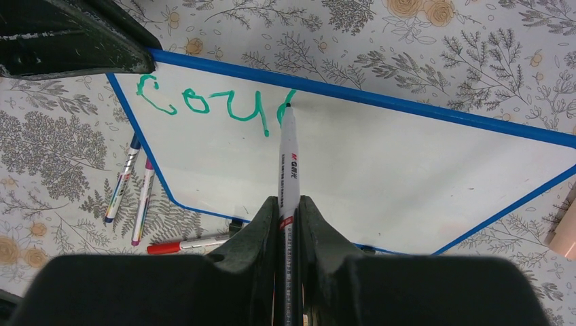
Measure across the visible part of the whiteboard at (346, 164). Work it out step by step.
Actual size ≈ 29.7 cm
Edge pixels: (130, 120), (525, 201)
Apparent size = √((525 − 130)² + (201 − 120)²) = 403 px
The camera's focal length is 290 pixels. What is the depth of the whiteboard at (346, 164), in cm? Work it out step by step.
Depth = focal length × actual size ÷ apparent size = 290 × 29.7 ÷ 403 = 21.4 cm
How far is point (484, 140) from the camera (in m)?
0.170
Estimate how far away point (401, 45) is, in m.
0.324
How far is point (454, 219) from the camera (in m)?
0.250
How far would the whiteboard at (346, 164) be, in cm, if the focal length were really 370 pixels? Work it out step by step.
Depth = focal length × actual size ÷ apparent size = 370 × 29.7 ÷ 403 = 27.3 cm
